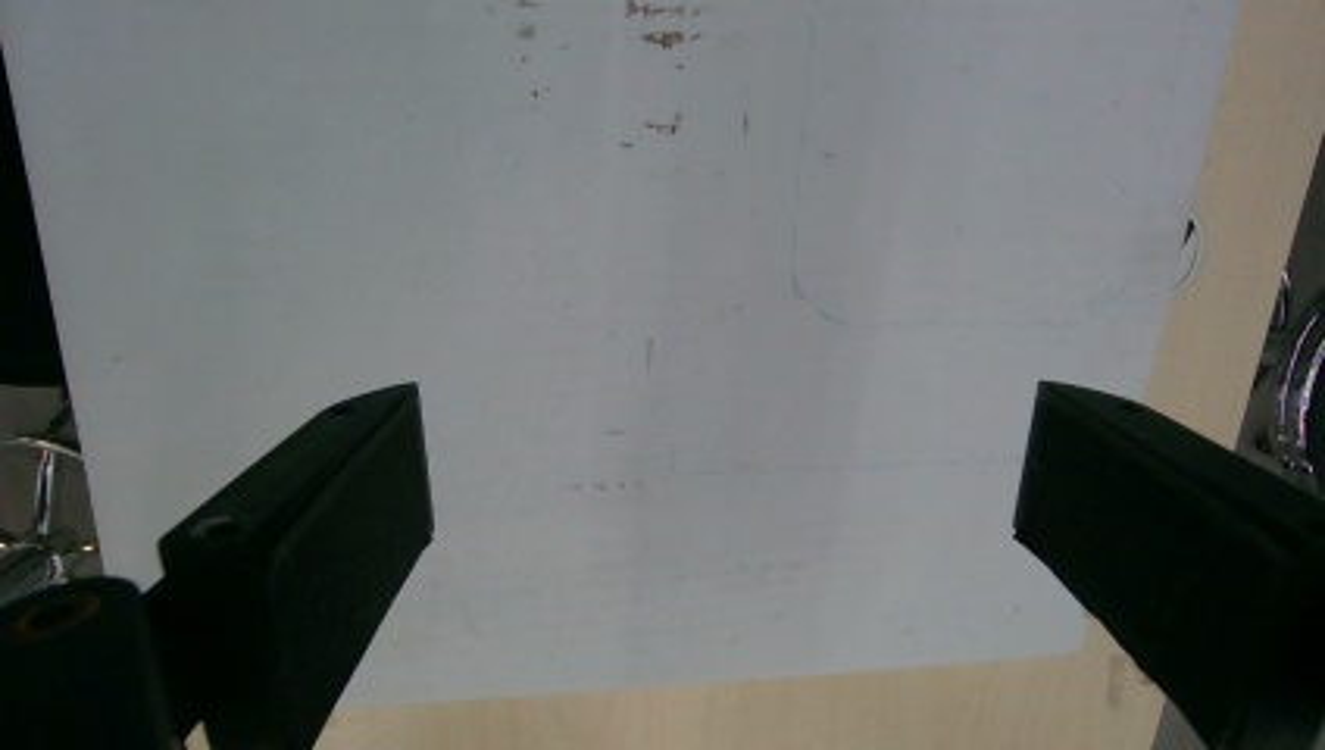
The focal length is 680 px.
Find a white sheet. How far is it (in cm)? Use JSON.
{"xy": [657, 314], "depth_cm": 30.3}
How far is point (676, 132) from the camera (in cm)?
28.3
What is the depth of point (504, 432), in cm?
30.8
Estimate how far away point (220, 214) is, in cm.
26.5
